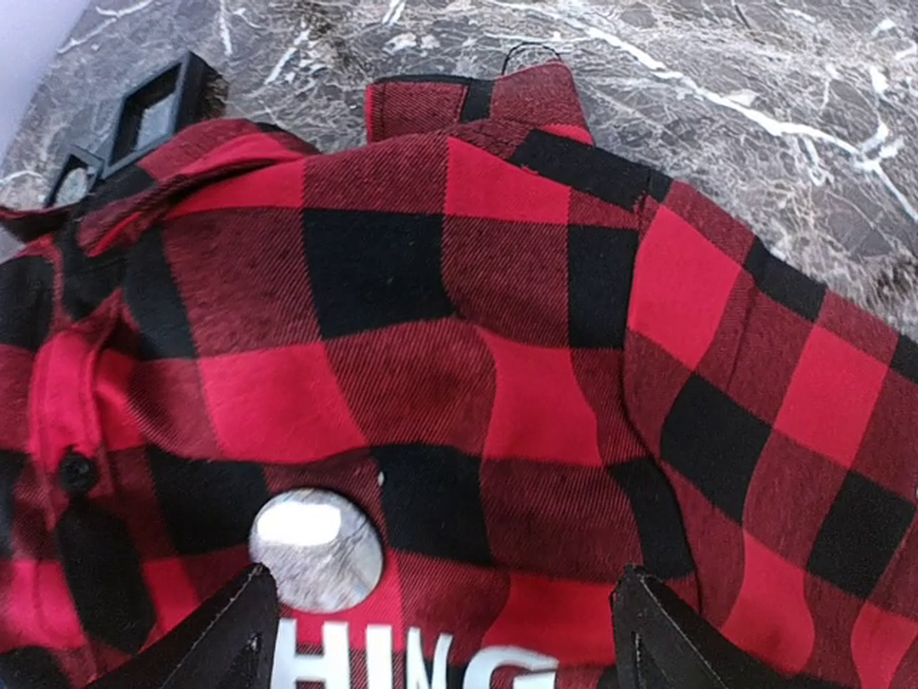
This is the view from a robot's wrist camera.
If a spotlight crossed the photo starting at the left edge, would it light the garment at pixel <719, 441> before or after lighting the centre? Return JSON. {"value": "after"}
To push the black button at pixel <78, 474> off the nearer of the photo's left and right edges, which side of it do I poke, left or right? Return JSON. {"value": "right"}
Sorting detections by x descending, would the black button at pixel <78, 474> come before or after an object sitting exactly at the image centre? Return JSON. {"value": "after"}
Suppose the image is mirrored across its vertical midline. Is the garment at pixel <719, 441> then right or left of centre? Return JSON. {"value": "left"}
